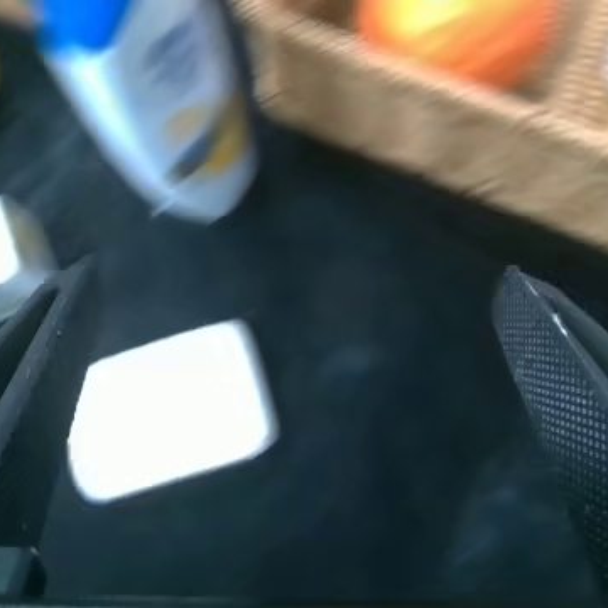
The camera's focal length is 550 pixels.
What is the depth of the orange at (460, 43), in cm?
21.2
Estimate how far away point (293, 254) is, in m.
0.27
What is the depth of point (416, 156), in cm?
25.5
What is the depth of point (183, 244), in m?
0.28
